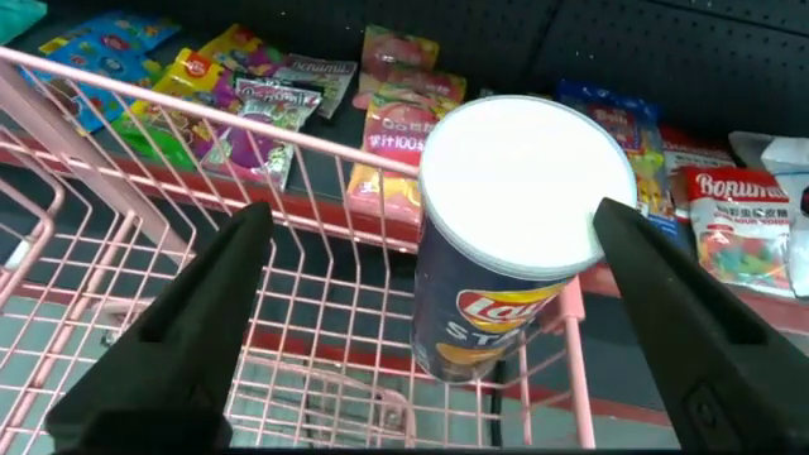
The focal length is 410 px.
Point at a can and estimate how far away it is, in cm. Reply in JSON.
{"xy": [523, 163], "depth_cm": 14.3}
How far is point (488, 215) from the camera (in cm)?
13.4
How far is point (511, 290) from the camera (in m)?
0.136
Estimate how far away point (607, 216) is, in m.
0.123
